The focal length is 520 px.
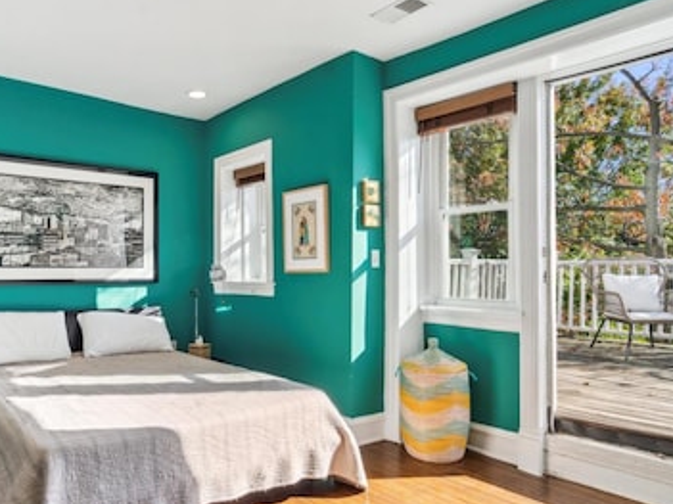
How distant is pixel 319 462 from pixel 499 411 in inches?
52.3

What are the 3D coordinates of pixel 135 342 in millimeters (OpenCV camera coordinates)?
(-1536, 684, 3746)

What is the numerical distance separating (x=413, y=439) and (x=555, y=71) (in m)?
2.30

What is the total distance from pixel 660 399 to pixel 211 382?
340cm

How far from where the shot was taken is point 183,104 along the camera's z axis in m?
4.45

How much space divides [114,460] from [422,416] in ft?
6.43

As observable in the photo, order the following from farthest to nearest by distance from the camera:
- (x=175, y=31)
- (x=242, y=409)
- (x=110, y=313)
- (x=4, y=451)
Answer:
(x=110, y=313) → (x=175, y=31) → (x=242, y=409) → (x=4, y=451)

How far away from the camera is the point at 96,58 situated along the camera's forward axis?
339 cm

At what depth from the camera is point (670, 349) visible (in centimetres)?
583

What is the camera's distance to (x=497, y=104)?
11.3ft

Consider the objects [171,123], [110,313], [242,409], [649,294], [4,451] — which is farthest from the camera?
[649,294]

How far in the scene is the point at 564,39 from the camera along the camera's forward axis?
9.78 feet

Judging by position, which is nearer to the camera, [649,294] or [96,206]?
[96,206]

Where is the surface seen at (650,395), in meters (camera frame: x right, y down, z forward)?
(2.33, 1.11, 4.42)

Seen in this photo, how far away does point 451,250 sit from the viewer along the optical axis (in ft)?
12.5

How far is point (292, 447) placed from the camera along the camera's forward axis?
252 cm

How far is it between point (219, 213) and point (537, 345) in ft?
9.25

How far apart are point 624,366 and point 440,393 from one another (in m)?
2.89

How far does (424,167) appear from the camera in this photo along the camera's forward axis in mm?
3872

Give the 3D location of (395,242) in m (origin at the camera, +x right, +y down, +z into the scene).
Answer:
(0.37, -0.06, 3.69)

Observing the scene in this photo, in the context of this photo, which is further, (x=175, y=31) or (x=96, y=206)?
(x=96, y=206)

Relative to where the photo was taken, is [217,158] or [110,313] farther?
[217,158]

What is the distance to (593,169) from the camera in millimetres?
6711
